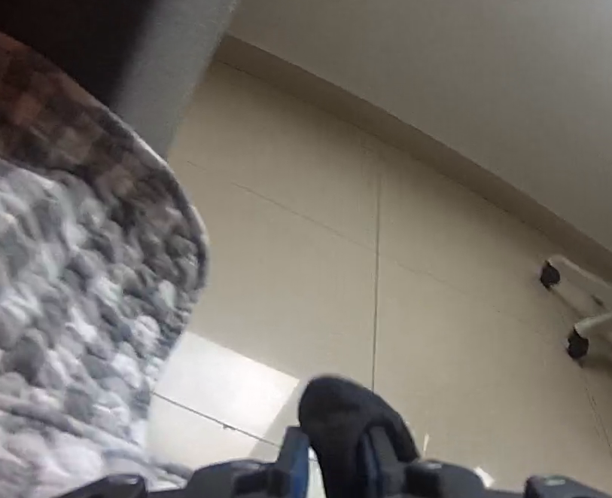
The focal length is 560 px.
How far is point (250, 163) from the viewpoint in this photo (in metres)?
1.289

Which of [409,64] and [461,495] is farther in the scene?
[409,64]

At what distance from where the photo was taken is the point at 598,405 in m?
1.154

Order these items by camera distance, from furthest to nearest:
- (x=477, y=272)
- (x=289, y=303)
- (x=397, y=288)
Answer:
(x=477, y=272)
(x=397, y=288)
(x=289, y=303)

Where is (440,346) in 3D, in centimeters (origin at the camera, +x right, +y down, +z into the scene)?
(25.9, 18.5, 105.2)

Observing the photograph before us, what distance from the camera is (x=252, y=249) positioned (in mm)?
1024

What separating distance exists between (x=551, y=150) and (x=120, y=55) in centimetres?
178.9

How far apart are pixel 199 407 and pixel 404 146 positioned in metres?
1.350

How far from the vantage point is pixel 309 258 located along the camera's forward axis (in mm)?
1085

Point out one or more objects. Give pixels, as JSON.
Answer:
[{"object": "black garment", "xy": [346, 417]}]

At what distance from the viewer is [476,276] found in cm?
136.9

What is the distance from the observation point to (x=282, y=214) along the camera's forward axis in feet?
3.856

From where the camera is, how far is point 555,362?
121.8cm

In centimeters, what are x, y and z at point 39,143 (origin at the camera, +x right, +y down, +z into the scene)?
(-13.5, -5.6, 26.0)

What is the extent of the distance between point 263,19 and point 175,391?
1.367 metres

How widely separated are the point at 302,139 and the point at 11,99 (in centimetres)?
130.1

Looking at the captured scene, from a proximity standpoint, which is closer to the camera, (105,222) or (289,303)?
(105,222)

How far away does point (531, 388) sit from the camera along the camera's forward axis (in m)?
1.080
